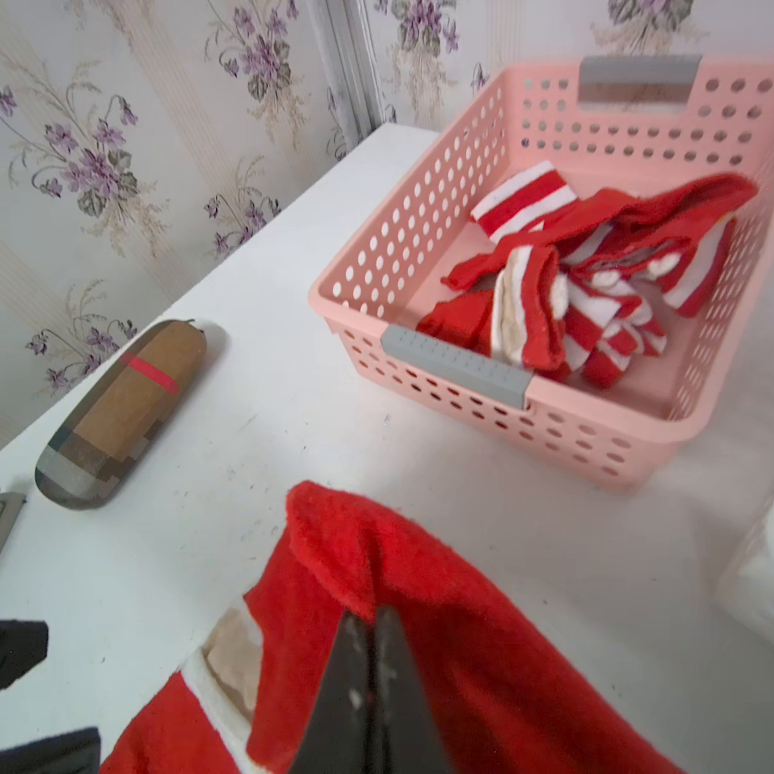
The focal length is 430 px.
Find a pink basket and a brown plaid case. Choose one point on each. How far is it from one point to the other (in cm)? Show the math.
Pink basket: at (702, 140), depth ≈ 32.7 cm
Brown plaid case: at (108, 431), depth ≈ 32.2 cm
Difference in the image plane ≈ 48.9 cm
Depth difference = 32.7 - 32.2 = 0.5 cm
Straight-line distance = √(difference in the image plane² + depth difference²) = √(48.9² + 0.5²) = 48.9 cm
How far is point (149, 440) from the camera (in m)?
0.342
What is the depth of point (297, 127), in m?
0.544
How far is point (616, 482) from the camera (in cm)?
22.7
